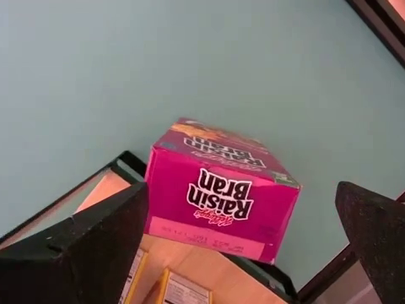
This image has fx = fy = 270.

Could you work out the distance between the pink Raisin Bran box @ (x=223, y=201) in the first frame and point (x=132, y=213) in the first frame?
approximately 4.9 cm

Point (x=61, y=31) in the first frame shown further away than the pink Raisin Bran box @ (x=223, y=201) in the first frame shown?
yes

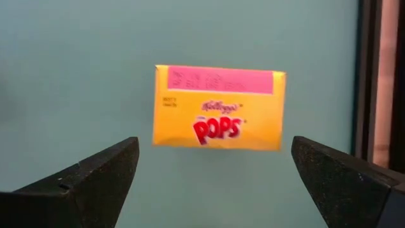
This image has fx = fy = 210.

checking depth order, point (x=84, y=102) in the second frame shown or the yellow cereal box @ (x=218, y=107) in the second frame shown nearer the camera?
the yellow cereal box @ (x=218, y=107) in the second frame shown

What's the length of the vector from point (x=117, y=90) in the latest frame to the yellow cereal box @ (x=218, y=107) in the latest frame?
approximately 17.5 cm

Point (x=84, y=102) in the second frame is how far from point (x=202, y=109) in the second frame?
approximately 19.5 cm

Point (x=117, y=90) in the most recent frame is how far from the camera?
approximately 24.7 cm

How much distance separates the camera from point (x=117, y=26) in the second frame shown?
approximately 24.5 cm

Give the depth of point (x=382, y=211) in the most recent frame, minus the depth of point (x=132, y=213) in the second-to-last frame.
-2.4 cm

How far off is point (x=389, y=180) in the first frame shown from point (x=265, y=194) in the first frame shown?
approximately 20.9 cm

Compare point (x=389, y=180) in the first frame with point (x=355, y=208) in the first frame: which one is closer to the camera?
point (x=355, y=208) in the first frame

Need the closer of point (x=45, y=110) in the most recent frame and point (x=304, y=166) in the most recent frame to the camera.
point (x=304, y=166) in the most recent frame

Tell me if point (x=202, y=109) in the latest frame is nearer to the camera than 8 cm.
no

